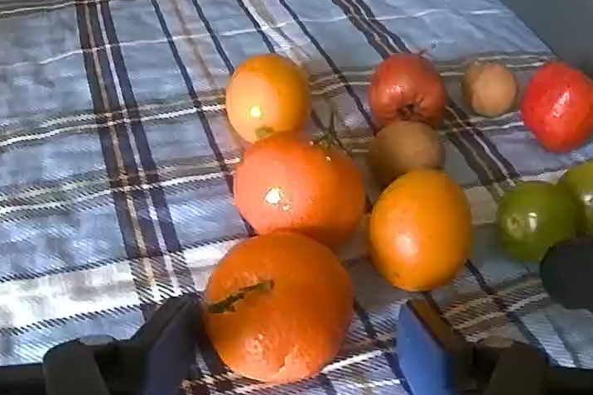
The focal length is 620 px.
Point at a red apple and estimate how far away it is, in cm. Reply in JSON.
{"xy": [407, 88], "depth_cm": 22.0}
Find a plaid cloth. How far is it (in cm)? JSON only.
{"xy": [7, 162], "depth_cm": 20.5}
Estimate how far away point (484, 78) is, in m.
0.24
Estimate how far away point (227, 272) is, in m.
0.15
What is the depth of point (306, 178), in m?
0.17
